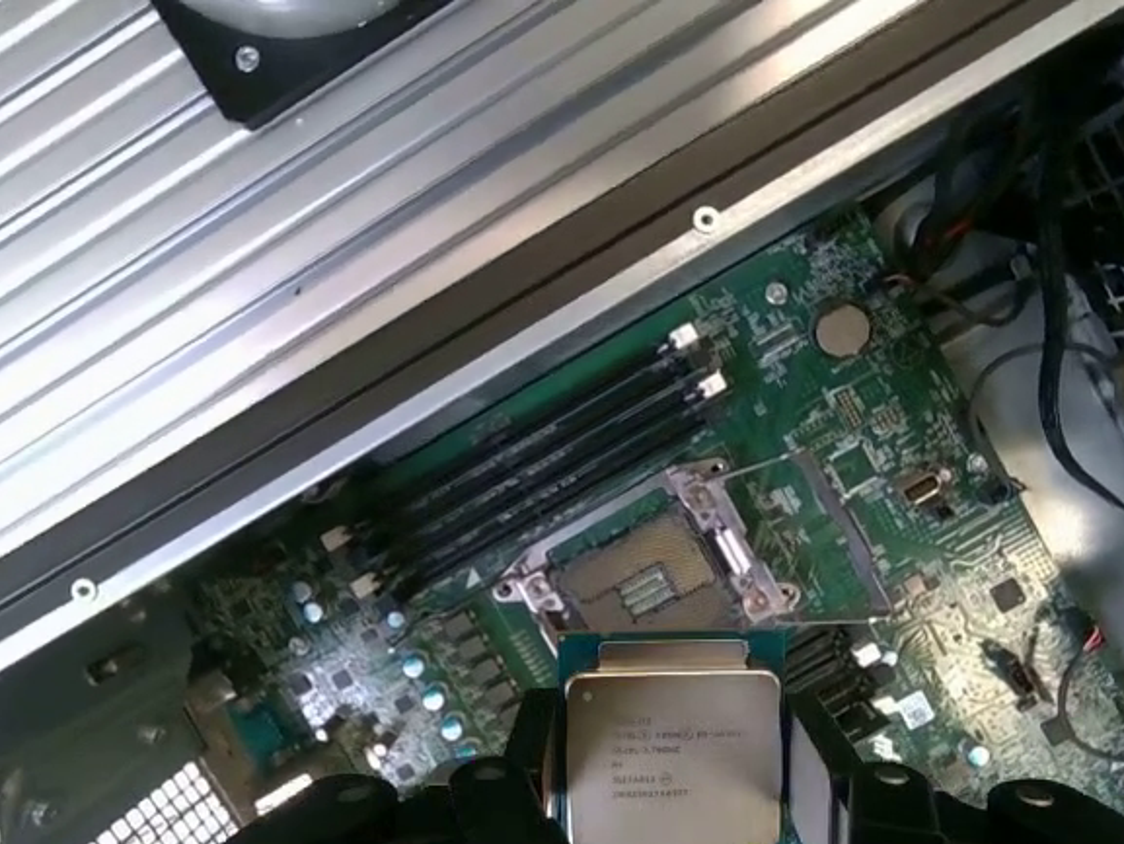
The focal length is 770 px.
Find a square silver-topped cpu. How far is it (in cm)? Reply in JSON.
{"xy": [674, 722], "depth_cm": 13.4}
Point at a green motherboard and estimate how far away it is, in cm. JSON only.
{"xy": [384, 648], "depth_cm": 30.5}
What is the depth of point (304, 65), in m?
0.30
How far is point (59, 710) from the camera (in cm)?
19.6
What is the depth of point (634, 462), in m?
0.29
